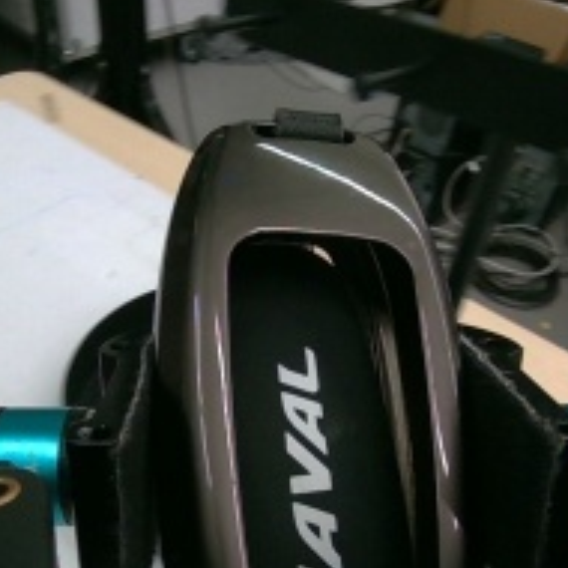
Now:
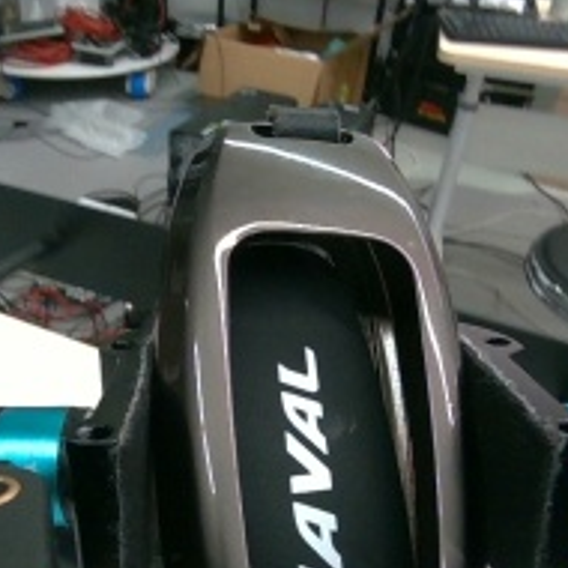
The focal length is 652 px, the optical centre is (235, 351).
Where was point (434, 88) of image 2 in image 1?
out of view
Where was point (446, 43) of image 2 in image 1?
out of view
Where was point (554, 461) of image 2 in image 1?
on the gripper
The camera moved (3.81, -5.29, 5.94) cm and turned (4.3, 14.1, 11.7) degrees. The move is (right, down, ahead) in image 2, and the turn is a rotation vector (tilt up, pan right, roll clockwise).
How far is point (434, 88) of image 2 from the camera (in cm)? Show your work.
In image 1: out of view, so can't triangulate
Depth ≈ 256.3 cm
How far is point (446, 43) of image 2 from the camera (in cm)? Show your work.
In image 1: out of view, so can't triangulate
Depth ≈ 113.0 cm
